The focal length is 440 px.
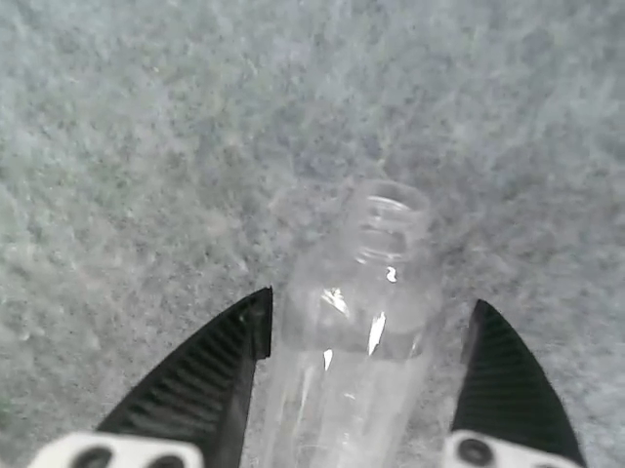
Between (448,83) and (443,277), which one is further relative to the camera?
(443,277)

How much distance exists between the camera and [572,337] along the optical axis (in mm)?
141

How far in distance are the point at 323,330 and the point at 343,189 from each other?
0.150 feet

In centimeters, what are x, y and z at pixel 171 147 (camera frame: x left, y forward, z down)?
(4.2, 12.3, -2.4)

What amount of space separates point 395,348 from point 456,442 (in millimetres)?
63

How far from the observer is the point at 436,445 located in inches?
6.60

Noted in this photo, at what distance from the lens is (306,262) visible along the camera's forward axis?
0.136 m

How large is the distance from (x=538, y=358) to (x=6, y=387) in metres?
0.196

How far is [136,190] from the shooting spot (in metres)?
0.130

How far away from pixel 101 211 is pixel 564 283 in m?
0.141

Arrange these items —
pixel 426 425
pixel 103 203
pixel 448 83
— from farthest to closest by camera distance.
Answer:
1. pixel 426 425
2. pixel 103 203
3. pixel 448 83

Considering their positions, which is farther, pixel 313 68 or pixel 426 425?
pixel 426 425

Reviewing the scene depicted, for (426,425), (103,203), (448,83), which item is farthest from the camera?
(426,425)

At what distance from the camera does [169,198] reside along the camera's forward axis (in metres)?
0.130

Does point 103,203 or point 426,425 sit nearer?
point 103,203

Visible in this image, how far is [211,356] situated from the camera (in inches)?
3.98

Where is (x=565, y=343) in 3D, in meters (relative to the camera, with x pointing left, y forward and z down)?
(-0.078, 0.142, 0.035)

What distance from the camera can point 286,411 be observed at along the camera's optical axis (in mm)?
156

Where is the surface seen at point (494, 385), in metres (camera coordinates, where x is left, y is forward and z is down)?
(-0.036, 0.092, 0.032)

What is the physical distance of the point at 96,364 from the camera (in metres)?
0.161

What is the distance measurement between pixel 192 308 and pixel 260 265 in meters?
0.030

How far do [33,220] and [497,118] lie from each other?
0.138 m

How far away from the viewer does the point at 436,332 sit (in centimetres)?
14.3
